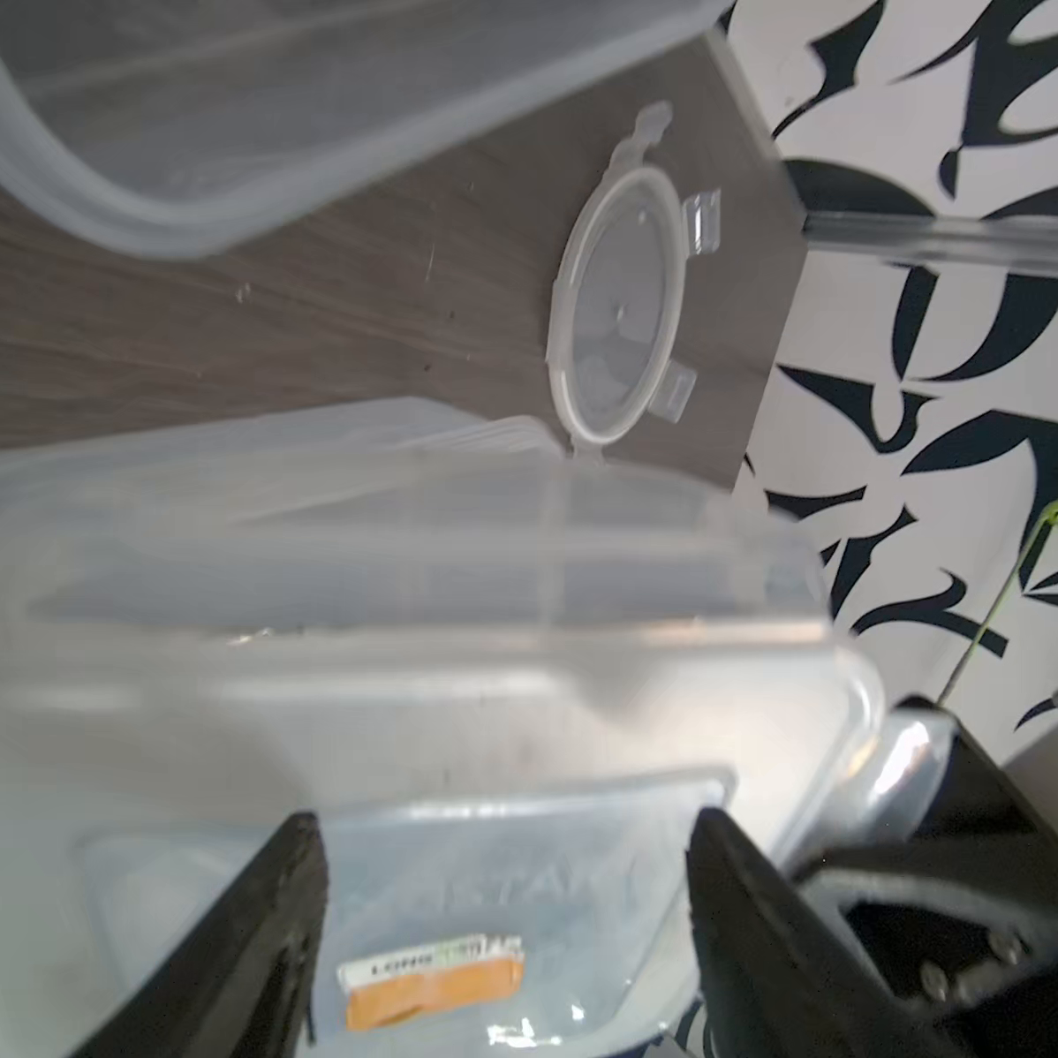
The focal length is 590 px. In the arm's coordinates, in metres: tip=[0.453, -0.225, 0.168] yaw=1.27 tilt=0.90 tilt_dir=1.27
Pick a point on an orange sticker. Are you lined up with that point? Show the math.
Orange sticker: pixel (429, 986)
Spot straight below the gripper: (107, 547)
Error right in the picture ~ 0.000 m
Error up in the picture ~ -0.062 m
Picture right, in the arm's axes = (cos(yaw), sin(yaw)) = (cos(1.27), sin(1.27)) = (0.296, 0.955)
Picture up, in the arm's axes = (-sin(yaw), cos(yaw)) = (-0.955, 0.296)
Move = error right * picture right + error up * picture up = 0.000 * (0.296, 0.955) + (-0.062) * (-0.955, 0.296) = (0.059, -0.018) m
Target = tip + move = (0.453, -0.225) + (0.059, -0.018) = (0.512, -0.243) m
Distance to move = sqrt(0.059**2 + (-0.018)**2) = 0.062 m
Lined up (within 0.02 m)? 0.062 >= 0.02, so no
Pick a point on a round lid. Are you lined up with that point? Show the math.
Round lid: pixel (619, 302)
Spot straight below the gripper: (107, 547)
Error right in the picture ~ 0.298 m
Error up in the picture ~ 0.031 m
Picture right, in the arm's axes = (cos(yaw), sin(yaw)) = (cos(1.27), sin(1.27)) = (0.296, 0.955)
Picture up, in the arm's axes = (-sin(yaw), cos(yaw)) = (-0.955, 0.296)
Move = error right * picture right + error up * picture up = 0.298 * (0.296, 0.955) + 0.031 * (-0.955, 0.296) = (0.059, 0.294) m
Target = tip + move = (0.453, -0.225) + (0.059, 0.294) = (0.512, 0.069) m
Distance to move = sqrt(0.059**2 + 0.294**2) = 0.300 m
Lined up (within 0.02 m)? 0.300 >= 0.02, so no
